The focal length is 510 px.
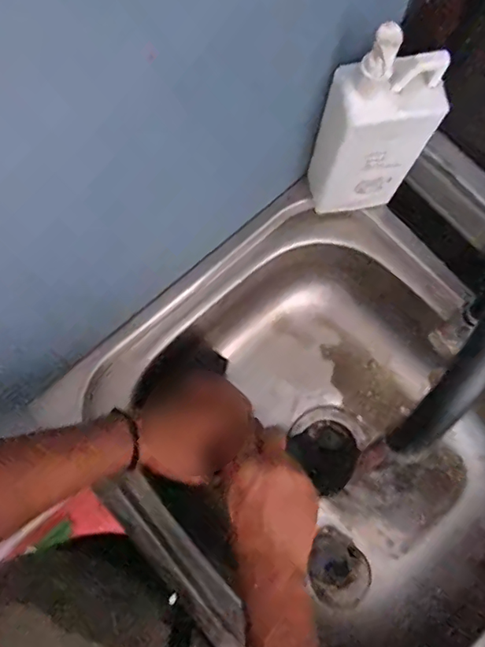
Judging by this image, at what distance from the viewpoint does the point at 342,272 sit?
69.5 centimetres

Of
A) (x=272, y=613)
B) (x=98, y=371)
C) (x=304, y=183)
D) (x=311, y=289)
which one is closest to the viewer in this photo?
(x=272, y=613)

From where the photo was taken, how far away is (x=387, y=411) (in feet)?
2.29

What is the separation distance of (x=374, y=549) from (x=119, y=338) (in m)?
0.42

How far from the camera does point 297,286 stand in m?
0.70

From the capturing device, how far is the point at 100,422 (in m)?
0.46

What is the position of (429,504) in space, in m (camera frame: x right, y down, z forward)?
(0.245, 0.237, 0.666)

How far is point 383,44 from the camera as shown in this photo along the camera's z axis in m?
0.38

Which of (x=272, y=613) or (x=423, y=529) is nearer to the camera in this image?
(x=272, y=613)

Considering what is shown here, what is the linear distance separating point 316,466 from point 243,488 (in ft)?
0.95

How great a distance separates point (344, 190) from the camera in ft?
1.84

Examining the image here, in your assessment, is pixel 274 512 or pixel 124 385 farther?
pixel 124 385

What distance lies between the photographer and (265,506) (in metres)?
0.41

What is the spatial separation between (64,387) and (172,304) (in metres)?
0.15

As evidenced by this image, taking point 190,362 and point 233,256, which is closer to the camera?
point 233,256

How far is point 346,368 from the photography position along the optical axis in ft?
2.35

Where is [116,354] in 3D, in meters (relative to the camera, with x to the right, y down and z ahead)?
(-0.145, 0.036, 0.585)

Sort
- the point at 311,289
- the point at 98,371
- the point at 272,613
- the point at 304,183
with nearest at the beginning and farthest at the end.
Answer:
the point at 272,613 → the point at 98,371 → the point at 304,183 → the point at 311,289

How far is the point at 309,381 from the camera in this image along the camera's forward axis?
71.5 cm

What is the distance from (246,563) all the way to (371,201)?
1.336 ft

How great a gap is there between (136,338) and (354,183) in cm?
30.0

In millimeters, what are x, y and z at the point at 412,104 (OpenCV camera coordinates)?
(148, -190, 441)

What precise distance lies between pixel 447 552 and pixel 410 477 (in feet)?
0.34
